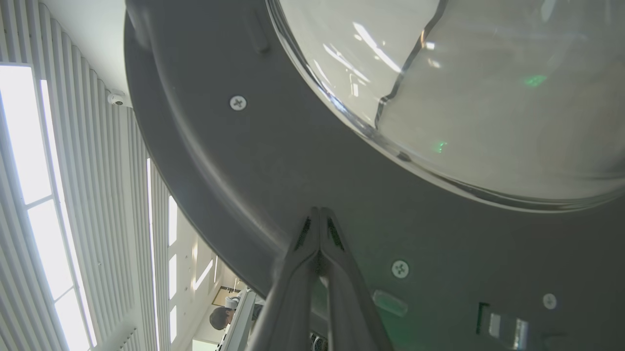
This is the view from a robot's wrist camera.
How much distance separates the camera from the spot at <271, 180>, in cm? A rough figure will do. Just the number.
11
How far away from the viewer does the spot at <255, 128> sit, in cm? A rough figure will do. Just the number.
11
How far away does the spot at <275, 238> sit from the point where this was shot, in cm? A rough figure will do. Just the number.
11
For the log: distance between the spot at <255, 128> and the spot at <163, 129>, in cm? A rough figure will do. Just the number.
4
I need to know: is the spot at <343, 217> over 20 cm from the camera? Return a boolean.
false
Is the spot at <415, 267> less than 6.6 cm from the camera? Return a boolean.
false
